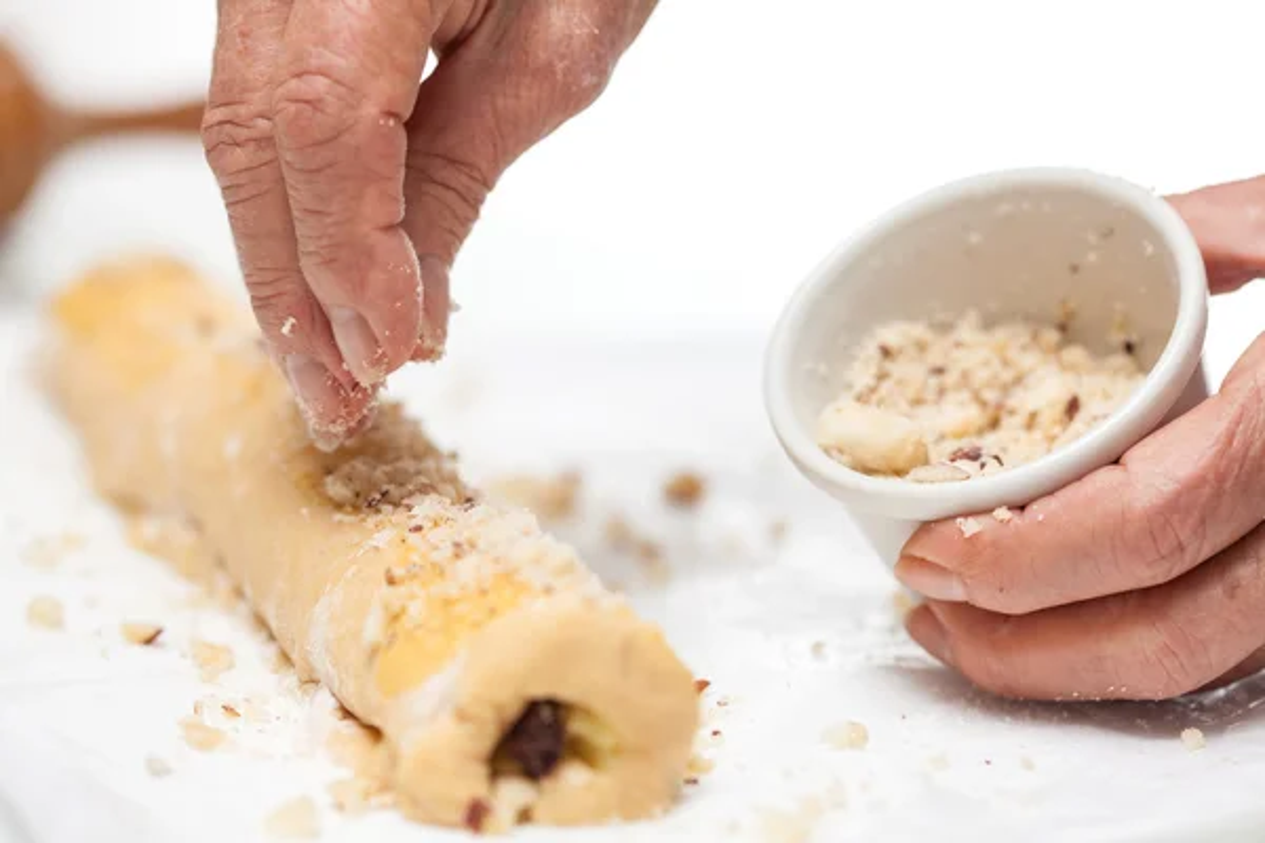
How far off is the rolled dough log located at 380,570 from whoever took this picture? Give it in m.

0.380

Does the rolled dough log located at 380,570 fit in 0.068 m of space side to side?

Yes.

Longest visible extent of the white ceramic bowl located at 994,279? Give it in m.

0.082

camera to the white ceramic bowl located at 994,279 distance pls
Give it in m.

0.424

